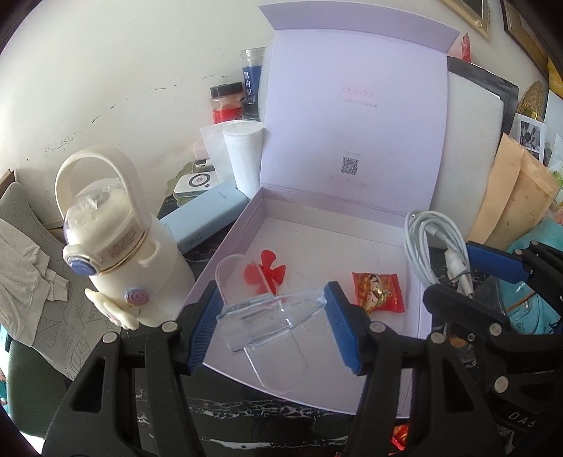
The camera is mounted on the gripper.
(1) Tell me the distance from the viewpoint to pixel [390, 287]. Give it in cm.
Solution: About 20.5 cm.
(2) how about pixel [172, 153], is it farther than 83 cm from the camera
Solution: No.
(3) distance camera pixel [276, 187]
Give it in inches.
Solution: Approximately 11.1 in.
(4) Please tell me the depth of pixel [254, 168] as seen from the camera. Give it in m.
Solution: Roughly 0.283 m from the viewpoint.
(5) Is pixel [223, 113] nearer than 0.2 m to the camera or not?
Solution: No.
